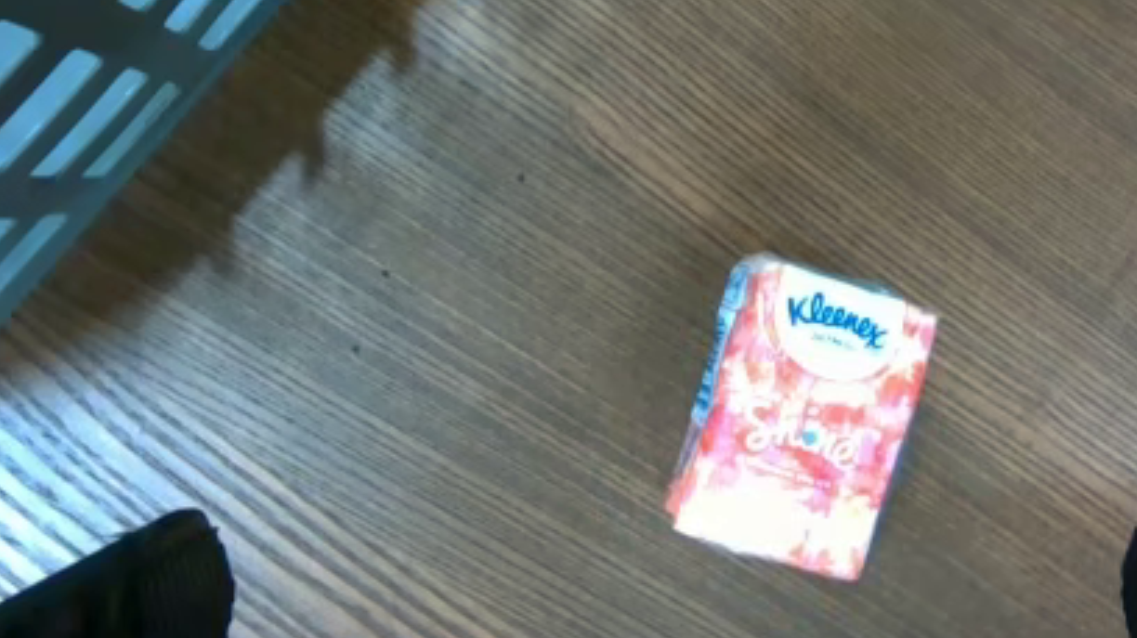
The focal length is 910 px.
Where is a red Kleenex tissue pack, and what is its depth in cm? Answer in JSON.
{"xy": [826, 341], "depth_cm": 23.6}
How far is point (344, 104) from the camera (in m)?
0.250
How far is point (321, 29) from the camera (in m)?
0.250
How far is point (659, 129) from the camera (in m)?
0.261
